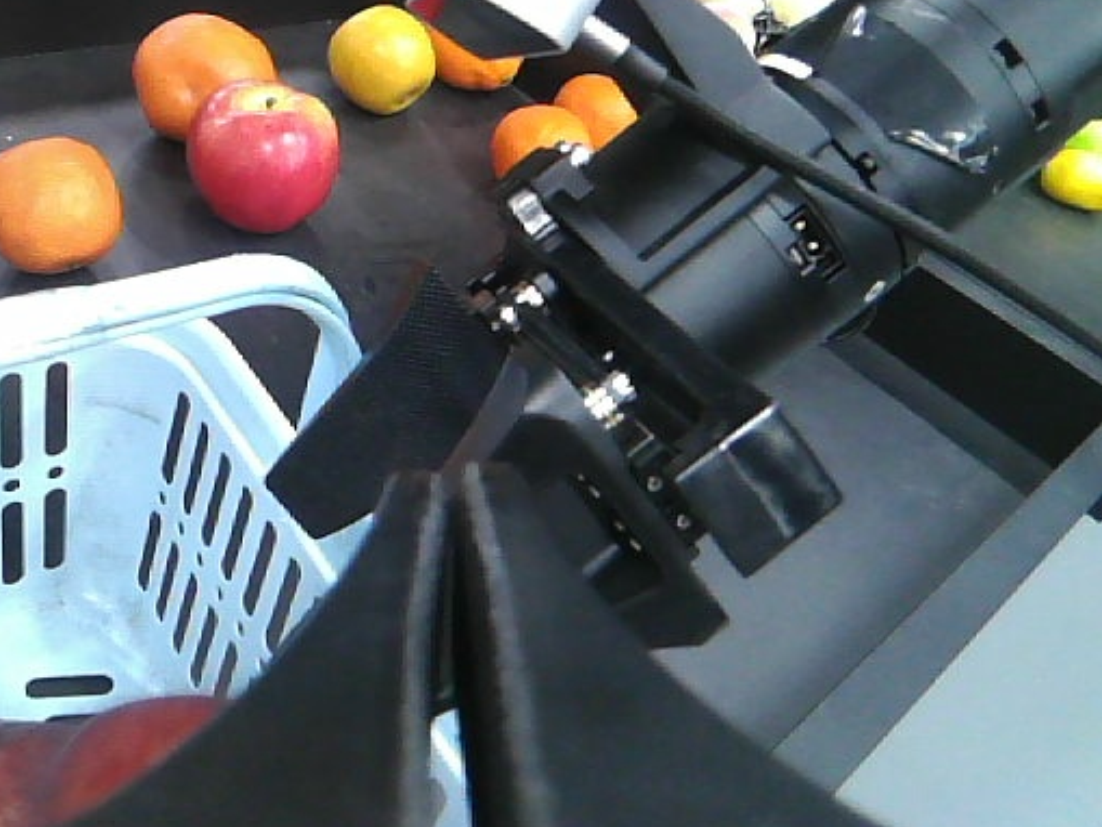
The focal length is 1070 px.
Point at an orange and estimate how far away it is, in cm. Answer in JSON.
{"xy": [48, 189], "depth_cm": 57.3}
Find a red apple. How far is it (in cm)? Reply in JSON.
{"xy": [265, 139], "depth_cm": 64.0}
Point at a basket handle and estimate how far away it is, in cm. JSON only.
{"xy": [42, 323], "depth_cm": 24.2}
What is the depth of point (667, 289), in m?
0.223
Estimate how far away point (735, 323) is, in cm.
22.3
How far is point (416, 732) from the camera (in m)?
0.069
